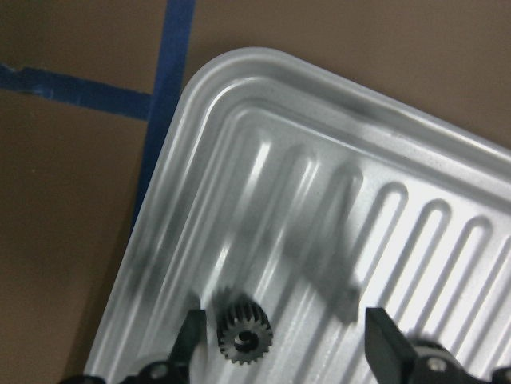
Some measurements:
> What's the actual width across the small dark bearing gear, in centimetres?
2.0 cm
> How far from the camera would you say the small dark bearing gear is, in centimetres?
14.7 cm
